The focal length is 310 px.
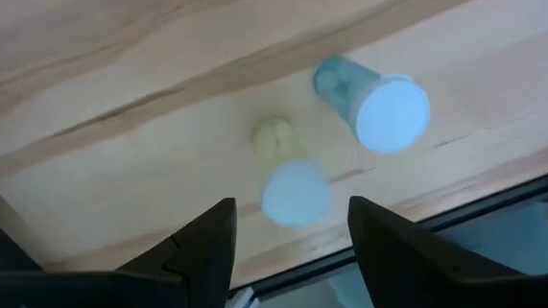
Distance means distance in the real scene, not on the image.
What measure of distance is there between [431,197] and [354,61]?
0.355 ft

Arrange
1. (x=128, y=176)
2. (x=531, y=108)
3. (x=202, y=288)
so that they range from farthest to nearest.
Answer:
(x=531, y=108) → (x=128, y=176) → (x=202, y=288)

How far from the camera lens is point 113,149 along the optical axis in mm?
159

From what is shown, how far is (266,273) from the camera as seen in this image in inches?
8.46

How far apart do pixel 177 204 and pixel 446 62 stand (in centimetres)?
16.8

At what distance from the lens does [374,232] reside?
0.281 ft

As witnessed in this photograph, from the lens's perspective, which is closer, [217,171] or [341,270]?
[217,171]

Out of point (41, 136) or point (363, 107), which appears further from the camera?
point (41, 136)

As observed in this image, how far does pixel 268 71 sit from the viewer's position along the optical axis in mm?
154

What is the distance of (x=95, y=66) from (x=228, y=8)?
0.067m

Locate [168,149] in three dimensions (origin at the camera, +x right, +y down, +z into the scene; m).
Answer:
(-0.056, -0.003, 0.163)

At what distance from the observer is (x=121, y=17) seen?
0.133m

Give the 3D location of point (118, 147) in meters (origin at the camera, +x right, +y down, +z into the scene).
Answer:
(-0.081, -0.003, 0.158)

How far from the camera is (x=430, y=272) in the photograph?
62 millimetres

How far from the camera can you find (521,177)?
0.210 metres

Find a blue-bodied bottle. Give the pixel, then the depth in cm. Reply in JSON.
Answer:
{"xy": [371, 99], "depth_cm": 10.2}

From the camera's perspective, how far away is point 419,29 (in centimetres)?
15.7

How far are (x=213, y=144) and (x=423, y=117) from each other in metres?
0.102
